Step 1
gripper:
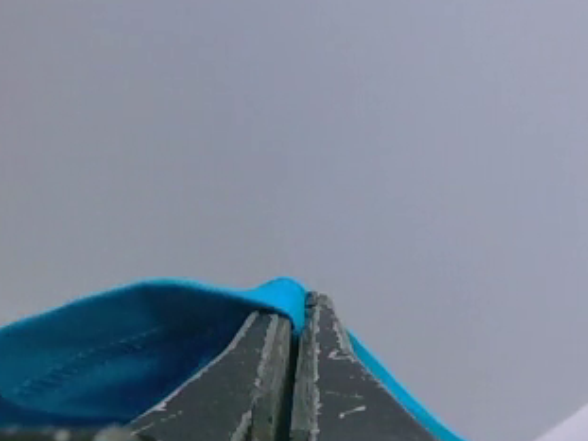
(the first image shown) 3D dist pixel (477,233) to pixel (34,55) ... 48 cm
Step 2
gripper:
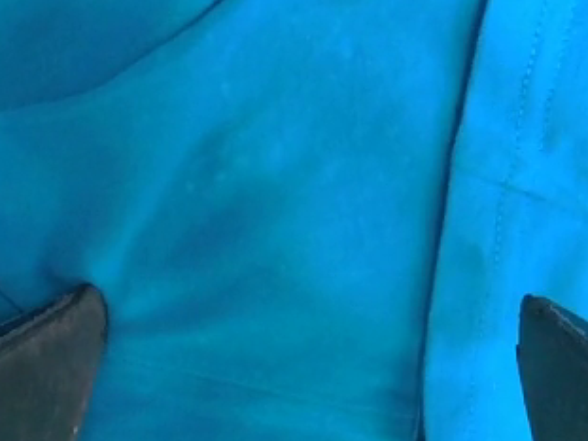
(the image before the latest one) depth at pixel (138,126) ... 69 cm
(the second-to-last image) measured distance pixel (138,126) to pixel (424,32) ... 27 cm
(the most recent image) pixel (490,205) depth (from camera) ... 17 cm
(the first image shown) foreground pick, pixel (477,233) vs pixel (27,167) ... pixel (27,167)
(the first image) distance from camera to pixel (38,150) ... 69 cm
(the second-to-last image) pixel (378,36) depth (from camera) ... 66 cm
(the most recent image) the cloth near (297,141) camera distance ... 15 cm
